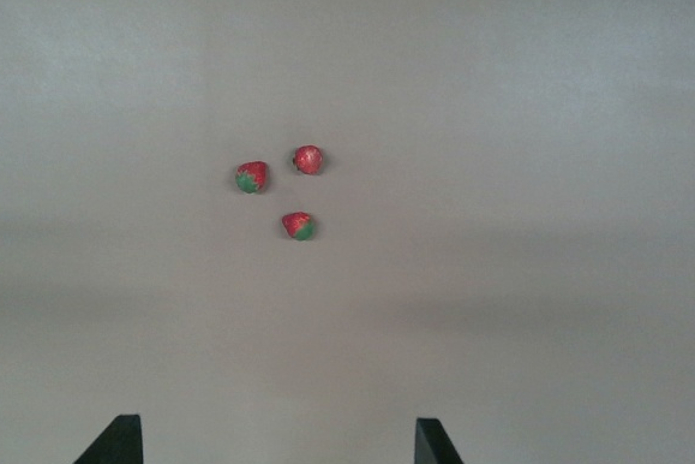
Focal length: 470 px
how wide the red strawberry @ (x=251, y=173) is? Tell me briefly. Answer: Close to 34 millimeters.
